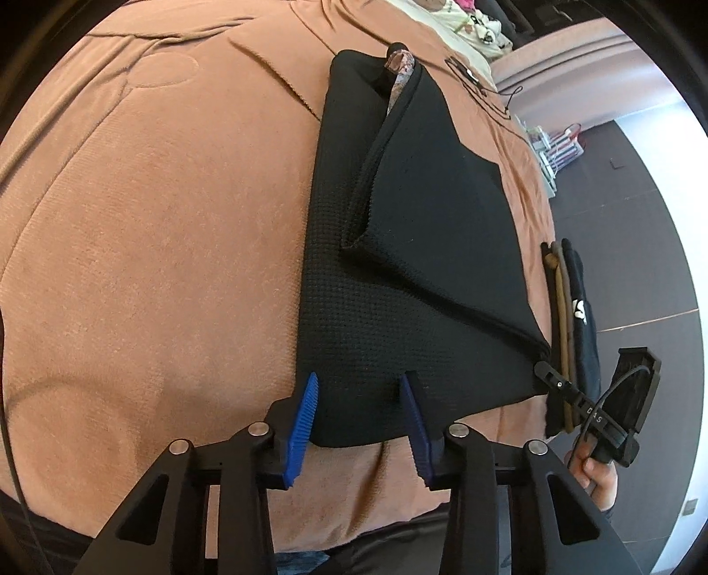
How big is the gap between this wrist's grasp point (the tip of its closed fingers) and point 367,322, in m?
0.03

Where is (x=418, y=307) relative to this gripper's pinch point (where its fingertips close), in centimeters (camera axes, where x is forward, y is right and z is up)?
(2.2, 3.6, 3.4)

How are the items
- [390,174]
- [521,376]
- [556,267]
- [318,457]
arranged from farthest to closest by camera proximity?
[556,267]
[521,376]
[390,174]
[318,457]

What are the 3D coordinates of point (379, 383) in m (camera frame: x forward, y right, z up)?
(0.129, 0.012, -0.038)

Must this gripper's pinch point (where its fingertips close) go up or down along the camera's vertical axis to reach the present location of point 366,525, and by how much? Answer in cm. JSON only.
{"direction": "down", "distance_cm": 10.0}

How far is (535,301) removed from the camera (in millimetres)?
341

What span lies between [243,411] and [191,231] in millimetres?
82

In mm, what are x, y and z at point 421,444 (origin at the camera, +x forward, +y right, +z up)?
(73, 20, -42)

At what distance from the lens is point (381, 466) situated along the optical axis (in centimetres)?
14.1

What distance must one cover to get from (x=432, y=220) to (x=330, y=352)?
0.11 m

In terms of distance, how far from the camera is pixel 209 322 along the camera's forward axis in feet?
0.34

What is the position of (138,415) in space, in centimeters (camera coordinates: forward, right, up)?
(7.6, -8.6, -4.4)

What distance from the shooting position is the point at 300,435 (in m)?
0.08

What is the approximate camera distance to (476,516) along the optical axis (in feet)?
0.14

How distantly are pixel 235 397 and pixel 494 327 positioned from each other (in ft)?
0.63

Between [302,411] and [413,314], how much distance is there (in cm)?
8.5

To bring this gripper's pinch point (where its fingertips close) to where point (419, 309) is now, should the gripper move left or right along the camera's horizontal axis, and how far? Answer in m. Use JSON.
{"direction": "right", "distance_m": 0.037}

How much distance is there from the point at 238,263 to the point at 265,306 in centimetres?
2.3

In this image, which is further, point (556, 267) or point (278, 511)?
point (556, 267)

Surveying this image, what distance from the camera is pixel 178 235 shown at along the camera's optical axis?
0.10 m

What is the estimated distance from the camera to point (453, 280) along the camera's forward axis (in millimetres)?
170

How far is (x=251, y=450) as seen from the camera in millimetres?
65

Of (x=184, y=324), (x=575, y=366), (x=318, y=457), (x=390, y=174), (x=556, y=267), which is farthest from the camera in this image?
(x=556, y=267)

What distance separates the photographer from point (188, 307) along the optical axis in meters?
0.10

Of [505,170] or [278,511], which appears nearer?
[278,511]

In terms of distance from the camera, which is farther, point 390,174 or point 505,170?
point 505,170

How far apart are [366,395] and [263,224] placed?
0.319ft
